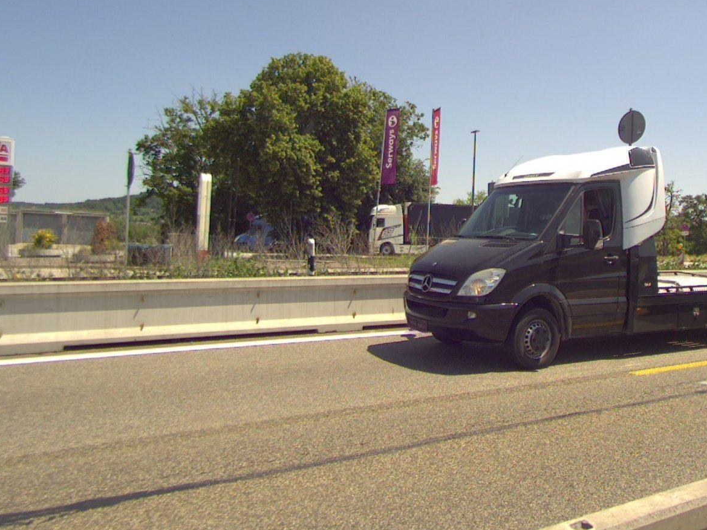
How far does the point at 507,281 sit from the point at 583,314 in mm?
1165

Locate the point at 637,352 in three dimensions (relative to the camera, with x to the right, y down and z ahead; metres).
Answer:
(3.66, 1.09, 7.40)

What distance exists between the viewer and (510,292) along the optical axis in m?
6.67

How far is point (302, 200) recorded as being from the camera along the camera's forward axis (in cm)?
3070

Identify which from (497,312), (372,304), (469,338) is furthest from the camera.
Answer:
(372,304)

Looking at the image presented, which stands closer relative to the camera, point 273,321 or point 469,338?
point 469,338

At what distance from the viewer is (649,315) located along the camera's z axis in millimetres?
7597

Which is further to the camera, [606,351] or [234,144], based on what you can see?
[234,144]

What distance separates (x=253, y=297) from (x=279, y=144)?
21.2 m

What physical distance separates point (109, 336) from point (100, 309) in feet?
1.16

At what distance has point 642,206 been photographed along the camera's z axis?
24.3 ft

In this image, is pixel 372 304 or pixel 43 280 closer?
pixel 43 280

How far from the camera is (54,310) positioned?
769cm

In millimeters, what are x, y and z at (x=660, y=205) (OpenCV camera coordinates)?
(4064, -752, 7474)

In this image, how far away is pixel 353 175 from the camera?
103 feet

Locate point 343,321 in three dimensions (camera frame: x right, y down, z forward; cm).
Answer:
(-14, 81, 918)

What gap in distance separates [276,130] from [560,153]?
71.9 feet

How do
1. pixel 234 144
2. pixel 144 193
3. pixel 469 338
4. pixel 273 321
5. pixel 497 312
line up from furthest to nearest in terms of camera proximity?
1. pixel 144 193
2. pixel 234 144
3. pixel 273 321
4. pixel 469 338
5. pixel 497 312

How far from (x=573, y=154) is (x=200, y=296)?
586 cm

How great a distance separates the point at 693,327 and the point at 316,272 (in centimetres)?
617

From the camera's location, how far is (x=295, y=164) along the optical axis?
29.3 metres

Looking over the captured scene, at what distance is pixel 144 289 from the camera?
808cm

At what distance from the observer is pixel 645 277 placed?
290 inches
